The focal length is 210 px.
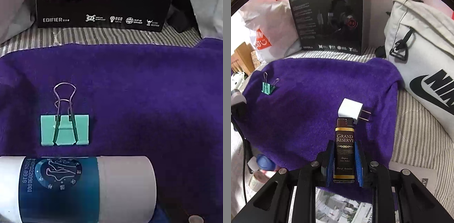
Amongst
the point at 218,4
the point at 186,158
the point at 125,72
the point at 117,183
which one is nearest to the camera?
the point at 117,183

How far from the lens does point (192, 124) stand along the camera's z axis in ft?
0.747

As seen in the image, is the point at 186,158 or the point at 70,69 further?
the point at 70,69

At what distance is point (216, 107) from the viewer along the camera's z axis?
254 mm

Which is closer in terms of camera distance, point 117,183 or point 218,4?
point 117,183

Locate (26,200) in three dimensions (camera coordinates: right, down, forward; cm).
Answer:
(-3.4, 3.7, 7.8)

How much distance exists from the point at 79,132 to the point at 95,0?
0.206 metres

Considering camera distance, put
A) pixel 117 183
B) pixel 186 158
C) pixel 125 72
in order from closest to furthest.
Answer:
1. pixel 117 183
2. pixel 186 158
3. pixel 125 72

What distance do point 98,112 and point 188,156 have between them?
10.1 centimetres

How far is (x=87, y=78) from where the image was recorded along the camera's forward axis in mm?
229

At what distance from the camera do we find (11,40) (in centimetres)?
27.0

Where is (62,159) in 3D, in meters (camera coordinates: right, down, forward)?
(-0.022, 0.022, 0.094)

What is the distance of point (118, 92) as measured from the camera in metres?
0.234

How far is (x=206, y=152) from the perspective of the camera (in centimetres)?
20.8

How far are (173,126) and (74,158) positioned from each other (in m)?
0.148

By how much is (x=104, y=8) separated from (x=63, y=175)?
10.90 inches

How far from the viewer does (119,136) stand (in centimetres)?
20.0

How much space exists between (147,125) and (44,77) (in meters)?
0.115

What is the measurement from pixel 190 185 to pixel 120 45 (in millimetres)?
164

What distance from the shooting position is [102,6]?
292 millimetres

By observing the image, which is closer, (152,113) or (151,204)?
(151,204)

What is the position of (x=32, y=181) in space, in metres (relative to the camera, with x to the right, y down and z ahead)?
(-0.033, 0.030, 0.082)

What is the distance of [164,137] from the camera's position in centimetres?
20.9
